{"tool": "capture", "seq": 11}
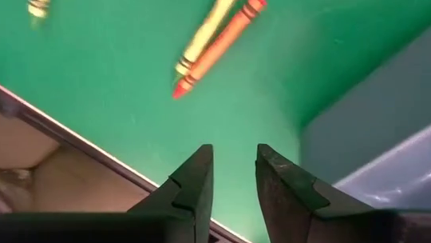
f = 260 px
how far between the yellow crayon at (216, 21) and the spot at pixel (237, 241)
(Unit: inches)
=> 9.7 inches.
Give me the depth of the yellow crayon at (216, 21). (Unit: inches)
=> 6.3 inches.
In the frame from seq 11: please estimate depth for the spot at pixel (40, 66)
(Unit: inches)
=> 7.8 inches.
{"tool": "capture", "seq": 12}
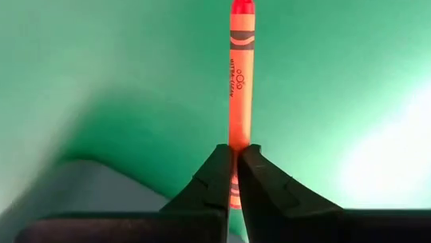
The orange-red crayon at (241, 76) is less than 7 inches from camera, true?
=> Yes.
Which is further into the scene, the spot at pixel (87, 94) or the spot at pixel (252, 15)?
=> The spot at pixel (87, 94).
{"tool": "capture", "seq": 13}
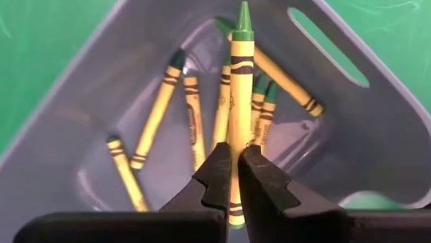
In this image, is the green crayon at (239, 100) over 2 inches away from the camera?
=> Yes.
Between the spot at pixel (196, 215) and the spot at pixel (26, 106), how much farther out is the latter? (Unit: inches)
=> 6.1 inches.
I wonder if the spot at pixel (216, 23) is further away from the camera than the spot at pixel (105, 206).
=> No.
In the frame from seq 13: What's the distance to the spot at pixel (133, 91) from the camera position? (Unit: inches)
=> 6.8 inches.
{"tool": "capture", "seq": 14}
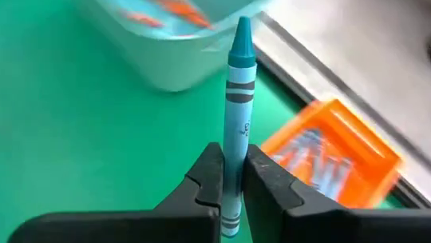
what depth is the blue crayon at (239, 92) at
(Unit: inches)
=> 3.3 inches.
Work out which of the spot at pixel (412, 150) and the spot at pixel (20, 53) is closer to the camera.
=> The spot at pixel (20, 53).
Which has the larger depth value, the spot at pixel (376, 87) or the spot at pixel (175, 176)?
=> The spot at pixel (376, 87).
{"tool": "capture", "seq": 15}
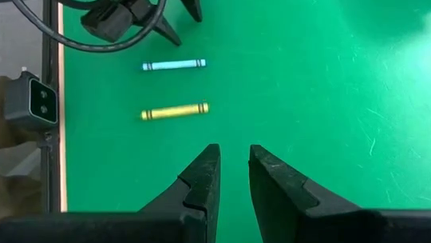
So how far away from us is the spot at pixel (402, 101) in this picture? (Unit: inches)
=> 12.5 inches.
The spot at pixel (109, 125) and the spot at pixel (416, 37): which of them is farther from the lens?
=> The spot at pixel (416, 37).
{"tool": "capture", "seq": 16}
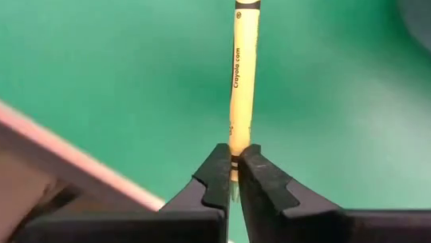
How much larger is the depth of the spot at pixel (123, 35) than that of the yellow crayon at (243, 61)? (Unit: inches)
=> 2.0 inches.
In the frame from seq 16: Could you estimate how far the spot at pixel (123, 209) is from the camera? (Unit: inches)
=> 7.0 inches.
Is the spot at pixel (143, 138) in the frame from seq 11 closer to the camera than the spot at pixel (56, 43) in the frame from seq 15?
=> Yes.
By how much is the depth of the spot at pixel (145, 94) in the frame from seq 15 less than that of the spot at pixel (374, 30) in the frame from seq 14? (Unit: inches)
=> 65.1 inches.
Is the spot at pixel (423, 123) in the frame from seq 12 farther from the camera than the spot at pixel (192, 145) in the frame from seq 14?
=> No.
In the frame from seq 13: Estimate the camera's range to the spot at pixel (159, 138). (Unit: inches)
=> 7.3 inches.
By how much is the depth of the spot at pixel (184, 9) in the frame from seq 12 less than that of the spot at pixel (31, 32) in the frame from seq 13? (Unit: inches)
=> 1.7 inches.
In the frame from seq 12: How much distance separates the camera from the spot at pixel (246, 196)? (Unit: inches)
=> 3.6 inches.
